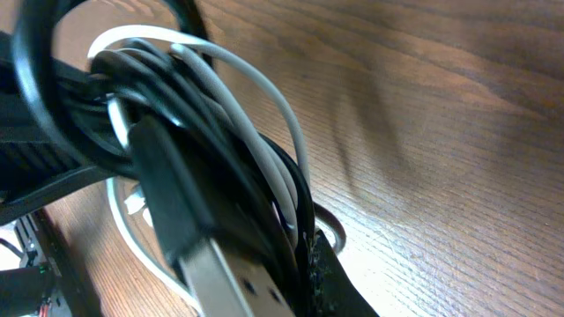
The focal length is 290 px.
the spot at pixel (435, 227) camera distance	0.179 meters
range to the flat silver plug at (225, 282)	0.051 meters
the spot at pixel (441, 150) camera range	0.184 meters
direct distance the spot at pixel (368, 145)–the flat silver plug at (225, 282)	0.179 meters
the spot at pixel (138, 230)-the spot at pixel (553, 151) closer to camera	the spot at pixel (553, 151)
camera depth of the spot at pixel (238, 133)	0.088 meters
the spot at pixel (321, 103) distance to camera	0.237 meters
